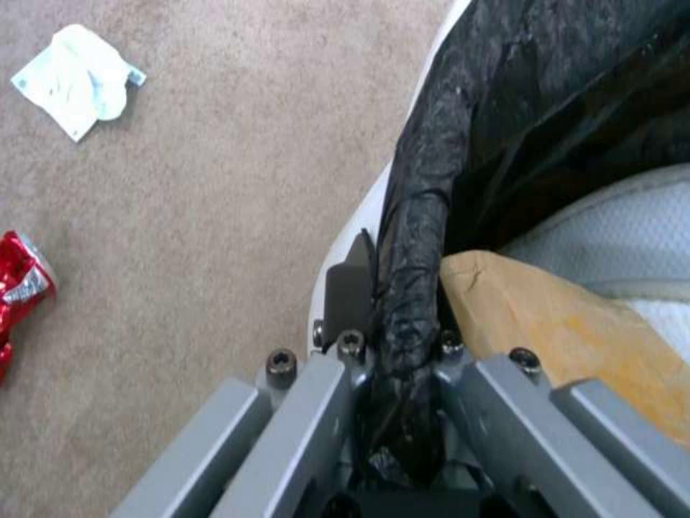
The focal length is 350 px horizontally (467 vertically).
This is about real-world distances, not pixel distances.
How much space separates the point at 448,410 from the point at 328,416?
36mm

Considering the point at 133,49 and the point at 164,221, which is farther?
the point at 133,49

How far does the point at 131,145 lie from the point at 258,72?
0.575 feet

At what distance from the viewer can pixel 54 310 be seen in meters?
0.347

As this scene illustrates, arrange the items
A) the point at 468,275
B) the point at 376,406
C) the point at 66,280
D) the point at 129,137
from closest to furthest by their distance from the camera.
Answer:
the point at 376,406 → the point at 468,275 → the point at 66,280 → the point at 129,137

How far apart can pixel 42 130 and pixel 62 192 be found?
6.6 centimetres

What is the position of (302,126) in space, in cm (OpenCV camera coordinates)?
(-5.4, -13.2, 46.9)

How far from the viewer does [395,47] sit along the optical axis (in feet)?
1.788

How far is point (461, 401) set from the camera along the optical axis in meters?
0.091

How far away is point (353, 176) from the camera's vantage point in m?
0.463

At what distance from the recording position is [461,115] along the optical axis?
0.366 ft

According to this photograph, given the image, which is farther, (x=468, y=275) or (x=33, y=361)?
(x=33, y=361)

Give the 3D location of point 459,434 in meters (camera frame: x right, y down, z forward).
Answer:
(0.030, 0.034, 0.092)

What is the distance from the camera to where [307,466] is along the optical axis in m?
0.069

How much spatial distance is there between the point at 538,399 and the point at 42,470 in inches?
15.95

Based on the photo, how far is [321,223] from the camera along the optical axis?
43.4 centimetres

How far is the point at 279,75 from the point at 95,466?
15.63 inches

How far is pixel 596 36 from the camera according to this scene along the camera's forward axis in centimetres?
12.1

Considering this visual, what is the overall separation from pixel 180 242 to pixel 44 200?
144 mm

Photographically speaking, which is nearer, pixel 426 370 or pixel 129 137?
pixel 426 370

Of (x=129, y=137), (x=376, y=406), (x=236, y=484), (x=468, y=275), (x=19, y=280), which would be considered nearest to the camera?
(x=236, y=484)

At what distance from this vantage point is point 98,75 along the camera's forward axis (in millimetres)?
410

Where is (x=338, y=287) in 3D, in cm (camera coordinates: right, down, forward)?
(-0.2, 0.7, 11.1)
